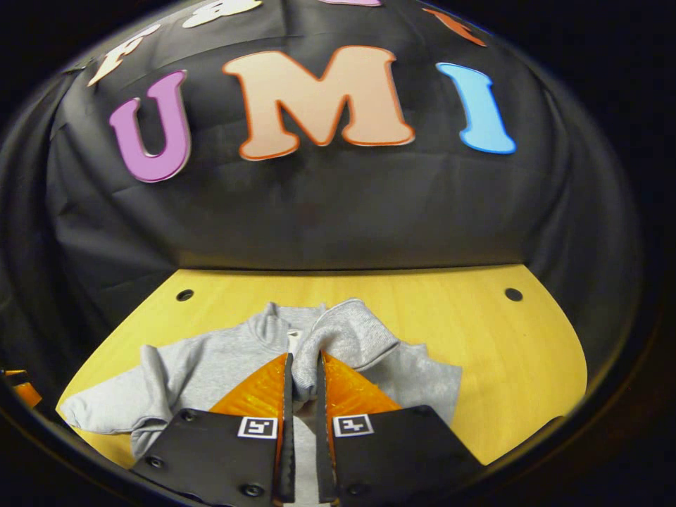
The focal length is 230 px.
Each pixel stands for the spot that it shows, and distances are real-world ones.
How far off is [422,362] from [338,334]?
6.29 inches

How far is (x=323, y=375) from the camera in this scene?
102mm

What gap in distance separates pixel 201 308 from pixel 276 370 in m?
0.37

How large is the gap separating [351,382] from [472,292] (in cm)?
41.0

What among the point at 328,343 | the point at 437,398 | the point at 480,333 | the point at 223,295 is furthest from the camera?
the point at 223,295

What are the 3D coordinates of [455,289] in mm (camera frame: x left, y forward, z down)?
(-246, 417, 81)

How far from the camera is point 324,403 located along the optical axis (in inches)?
2.99

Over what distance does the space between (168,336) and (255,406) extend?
1.224 feet

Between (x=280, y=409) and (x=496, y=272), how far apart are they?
56.8cm

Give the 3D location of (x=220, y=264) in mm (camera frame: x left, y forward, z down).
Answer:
(280, 487, 29)

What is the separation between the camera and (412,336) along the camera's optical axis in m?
0.32

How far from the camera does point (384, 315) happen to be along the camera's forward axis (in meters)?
0.37

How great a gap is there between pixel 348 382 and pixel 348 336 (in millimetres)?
55

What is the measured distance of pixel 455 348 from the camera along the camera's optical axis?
0.928 ft

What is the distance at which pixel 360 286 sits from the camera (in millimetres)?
453

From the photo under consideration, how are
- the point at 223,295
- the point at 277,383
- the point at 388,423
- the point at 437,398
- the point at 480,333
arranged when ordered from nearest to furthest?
the point at 388,423, the point at 277,383, the point at 437,398, the point at 480,333, the point at 223,295

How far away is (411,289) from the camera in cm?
43.6

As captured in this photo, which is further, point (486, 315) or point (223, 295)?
point (223, 295)

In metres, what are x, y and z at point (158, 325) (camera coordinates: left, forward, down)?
(0.349, 0.322, 0.164)

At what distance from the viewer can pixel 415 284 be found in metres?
0.45

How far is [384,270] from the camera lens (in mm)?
502

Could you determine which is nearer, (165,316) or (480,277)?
(165,316)

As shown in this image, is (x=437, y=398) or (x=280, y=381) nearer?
(x=280, y=381)
